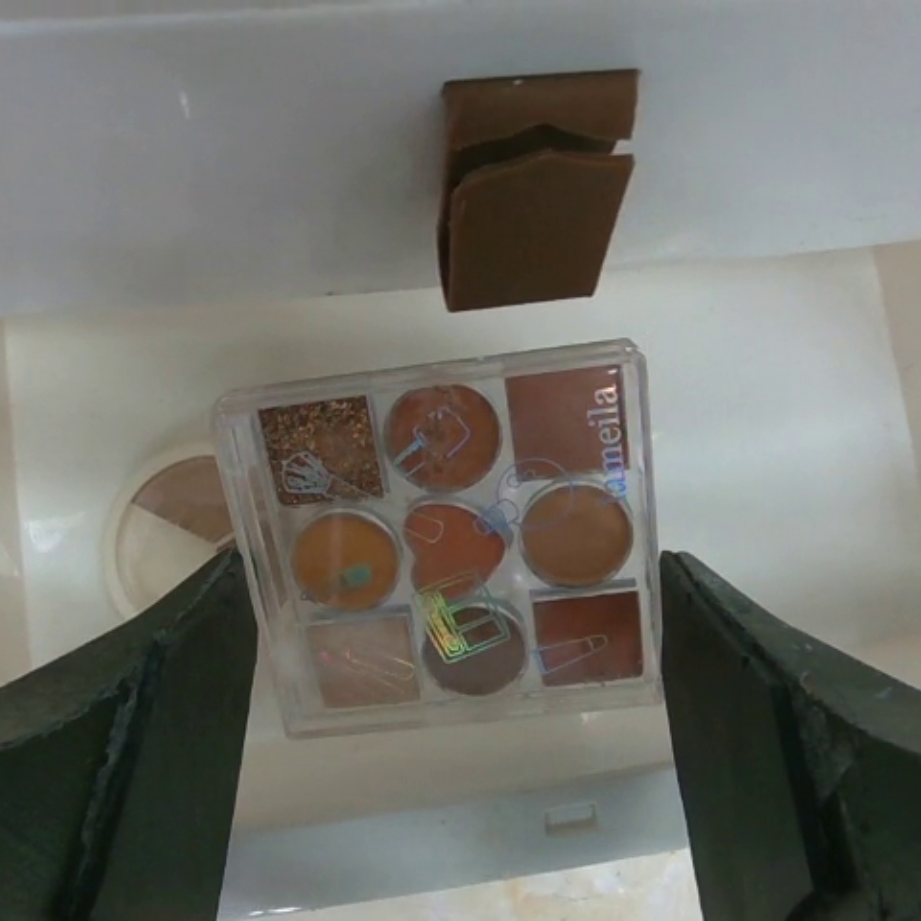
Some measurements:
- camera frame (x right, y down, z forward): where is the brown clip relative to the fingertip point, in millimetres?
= [8, -50, -57]
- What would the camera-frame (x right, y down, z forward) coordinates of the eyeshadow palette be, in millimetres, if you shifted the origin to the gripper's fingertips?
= [-4, -16, -18]
